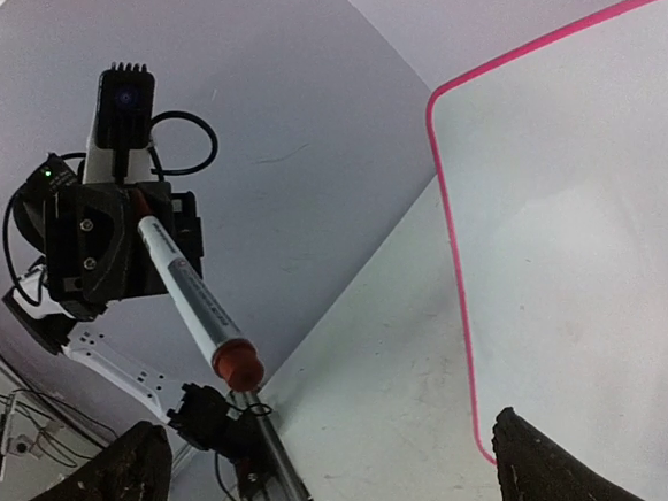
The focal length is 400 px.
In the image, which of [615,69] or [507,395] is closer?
[615,69]

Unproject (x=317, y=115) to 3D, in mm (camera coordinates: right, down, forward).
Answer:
(-33, -280, 789)

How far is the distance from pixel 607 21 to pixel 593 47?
0.054 feet

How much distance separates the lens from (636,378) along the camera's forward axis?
16.4 cm

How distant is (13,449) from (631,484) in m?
1.042

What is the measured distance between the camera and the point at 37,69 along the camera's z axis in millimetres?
564

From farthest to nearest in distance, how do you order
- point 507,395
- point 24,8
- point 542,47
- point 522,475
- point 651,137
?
point 24,8 → point 507,395 → point 542,47 → point 651,137 → point 522,475

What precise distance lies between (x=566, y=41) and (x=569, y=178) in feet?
0.242

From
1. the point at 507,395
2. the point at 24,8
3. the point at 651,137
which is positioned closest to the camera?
the point at 651,137

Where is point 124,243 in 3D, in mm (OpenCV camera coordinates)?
(-93, -3, 160)

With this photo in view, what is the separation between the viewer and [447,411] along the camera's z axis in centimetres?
39.2

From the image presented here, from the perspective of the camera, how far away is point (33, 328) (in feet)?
1.444

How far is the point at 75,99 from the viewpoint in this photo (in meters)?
0.604

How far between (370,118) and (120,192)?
0.738 meters

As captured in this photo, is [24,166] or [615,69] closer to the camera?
[615,69]

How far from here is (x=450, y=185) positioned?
0.270 metres

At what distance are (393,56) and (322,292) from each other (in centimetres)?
56.4

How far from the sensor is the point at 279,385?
0.714m

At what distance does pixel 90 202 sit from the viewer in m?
0.181

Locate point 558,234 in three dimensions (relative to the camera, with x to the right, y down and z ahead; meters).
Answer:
(0.128, -0.009, 0.202)

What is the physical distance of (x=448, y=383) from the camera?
423 mm

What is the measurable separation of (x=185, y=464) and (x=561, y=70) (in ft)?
2.946

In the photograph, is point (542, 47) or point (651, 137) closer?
point (651, 137)
